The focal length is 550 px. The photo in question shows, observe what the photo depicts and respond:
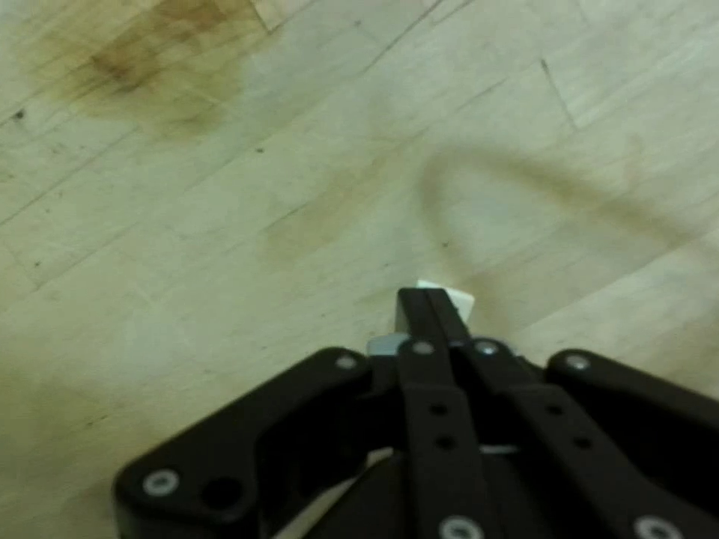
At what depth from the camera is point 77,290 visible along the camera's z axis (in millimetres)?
177

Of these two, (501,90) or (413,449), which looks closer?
(413,449)

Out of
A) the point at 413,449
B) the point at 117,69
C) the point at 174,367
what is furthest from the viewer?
the point at 174,367

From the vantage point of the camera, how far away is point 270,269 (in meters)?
0.17

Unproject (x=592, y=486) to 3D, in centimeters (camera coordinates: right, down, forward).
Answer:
(3.2, 3.0, 7.9)

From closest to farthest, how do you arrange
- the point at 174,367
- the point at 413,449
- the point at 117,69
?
the point at 413,449 < the point at 117,69 < the point at 174,367

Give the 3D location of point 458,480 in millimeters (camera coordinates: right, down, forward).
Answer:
(14, 30, 79)

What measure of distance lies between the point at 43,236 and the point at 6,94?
0.04m

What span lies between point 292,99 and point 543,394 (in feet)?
0.35

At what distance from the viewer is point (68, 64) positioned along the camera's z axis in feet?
0.52

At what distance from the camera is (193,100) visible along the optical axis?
0.16 m

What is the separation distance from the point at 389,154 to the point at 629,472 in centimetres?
10.9

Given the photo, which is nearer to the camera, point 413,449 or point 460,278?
point 413,449

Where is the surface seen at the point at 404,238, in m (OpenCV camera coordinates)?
(0.014, -0.010, 0.173)

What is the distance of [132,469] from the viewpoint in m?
0.09

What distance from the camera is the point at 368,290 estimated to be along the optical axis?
0.18m

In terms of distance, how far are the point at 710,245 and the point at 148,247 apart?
17.3 centimetres

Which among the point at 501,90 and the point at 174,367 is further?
the point at 174,367

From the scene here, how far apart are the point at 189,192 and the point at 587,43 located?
0.12 metres

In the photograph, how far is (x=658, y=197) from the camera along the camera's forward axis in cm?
16.9

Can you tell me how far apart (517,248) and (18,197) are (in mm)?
158

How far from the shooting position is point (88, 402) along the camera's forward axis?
0.19 metres

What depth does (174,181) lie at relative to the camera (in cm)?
16.8
